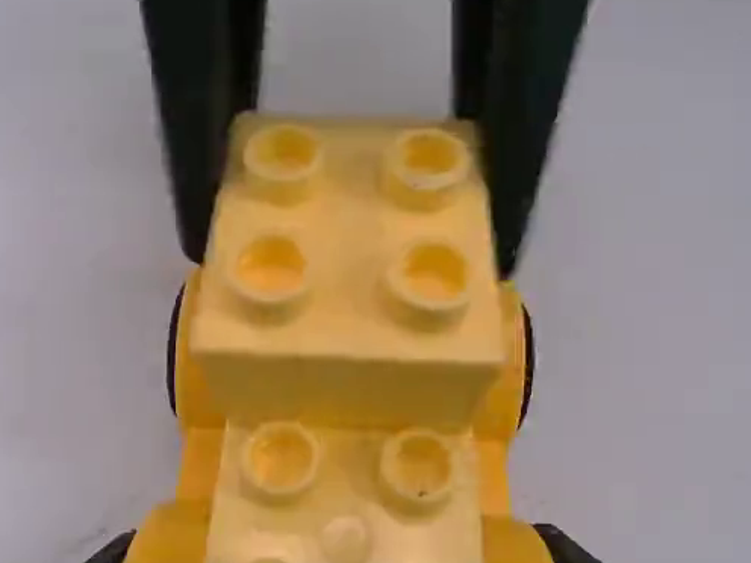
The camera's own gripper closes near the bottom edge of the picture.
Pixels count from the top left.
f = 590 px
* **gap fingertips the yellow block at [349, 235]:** 0.054 m
